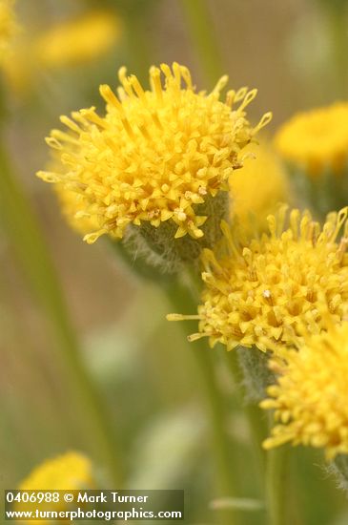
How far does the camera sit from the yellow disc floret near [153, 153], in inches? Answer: 3.6 inches
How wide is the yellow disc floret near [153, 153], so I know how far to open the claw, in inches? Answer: 0.7 inches
